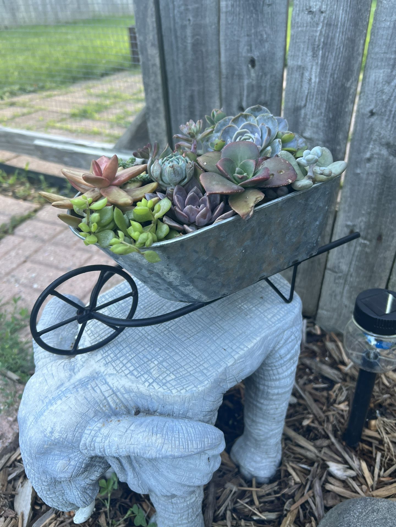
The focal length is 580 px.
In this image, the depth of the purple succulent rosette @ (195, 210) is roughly 0.65 metres.
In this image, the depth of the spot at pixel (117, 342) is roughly 0.78 metres.
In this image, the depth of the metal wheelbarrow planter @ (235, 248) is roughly 0.68 metres.
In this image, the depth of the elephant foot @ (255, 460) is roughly 0.90 metres.
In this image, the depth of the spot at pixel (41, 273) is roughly 1.30 metres.
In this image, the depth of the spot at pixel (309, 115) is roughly 0.95 metres.
